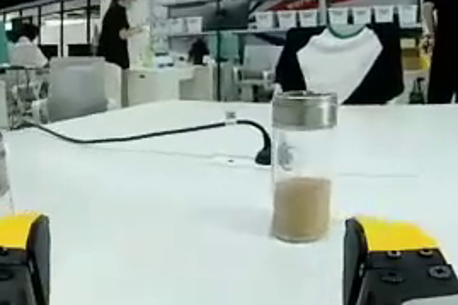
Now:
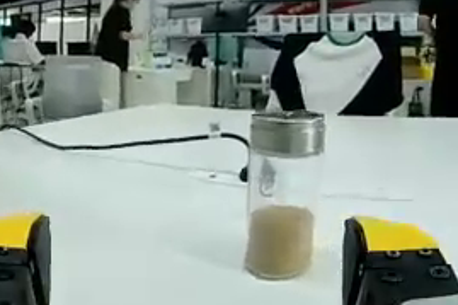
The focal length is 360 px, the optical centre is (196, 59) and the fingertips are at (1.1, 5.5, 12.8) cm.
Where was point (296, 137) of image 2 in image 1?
[312, 111]
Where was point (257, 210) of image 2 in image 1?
[279, 182]
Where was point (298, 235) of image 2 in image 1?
[317, 204]
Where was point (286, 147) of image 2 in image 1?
[304, 121]
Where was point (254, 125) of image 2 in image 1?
[275, 103]
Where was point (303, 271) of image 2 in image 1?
[322, 236]
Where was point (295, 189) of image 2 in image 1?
[313, 162]
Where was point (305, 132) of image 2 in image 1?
[321, 106]
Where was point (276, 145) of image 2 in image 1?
[295, 120]
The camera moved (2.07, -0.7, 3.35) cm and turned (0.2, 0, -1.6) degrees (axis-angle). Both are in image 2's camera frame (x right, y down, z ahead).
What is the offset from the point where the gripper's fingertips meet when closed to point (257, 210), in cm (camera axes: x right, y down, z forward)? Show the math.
Same point in image 1: (279, 182)
Lens distortion: too large to triangulate
Depth: about 24.0 cm
Right of the camera: about 4.4 cm
Down from the camera: about 10.8 cm
Offset = (right, down, depth) - fingertips = (4.4, 10.8, 24.0) - (1.1, 5.5, 12.8) = (3.3, 5.3, 11.2) cm
Would the fingertips close on that exact spot? no
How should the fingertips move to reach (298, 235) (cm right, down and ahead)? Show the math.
Same point in image 1: (317, 204)
Lens distortion: too large to triangulate
Depth: about 22.8 cm
Right of the camera: about 7.3 cm
Down from the camera: about 12.6 cm
Offset = (right, down, depth) - fingertips = (7.3, 12.6, 22.8) - (1.1, 5.5, 12.8) = (6.2, 7.1, 10.0) cm
Would the fingertips close on that exact spot? no
